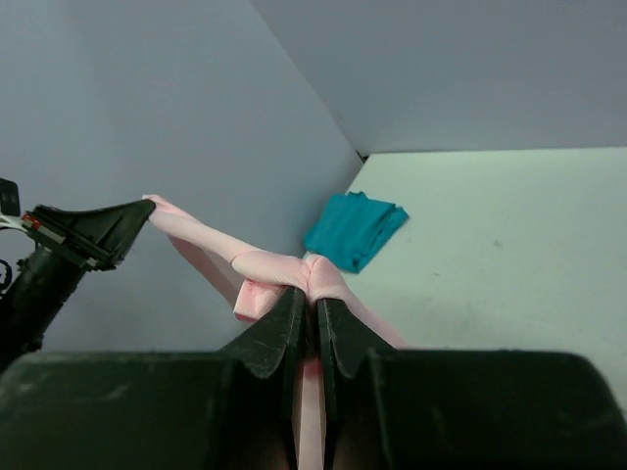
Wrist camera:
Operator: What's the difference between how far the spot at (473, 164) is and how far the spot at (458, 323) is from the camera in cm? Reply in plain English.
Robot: Subtracting the depth of the spot at (458, 323) from that of the spot at (473, 164) gives 22.0 cm.
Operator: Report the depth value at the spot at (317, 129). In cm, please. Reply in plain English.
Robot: The camera sees the spot at (317, 129) at a depth of 108.9 cm.
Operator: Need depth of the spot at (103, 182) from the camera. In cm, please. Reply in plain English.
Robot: Relative to the camera, the spot at (103, 182) sits at a depth of 75.0 cm.
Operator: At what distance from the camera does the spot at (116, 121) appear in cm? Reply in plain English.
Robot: From the lens, the spot at (116, 121) is about 75.1 cm away.
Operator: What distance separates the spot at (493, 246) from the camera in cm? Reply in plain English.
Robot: The distance from the camera to the spot at (493, 246) is 74.0 cm.
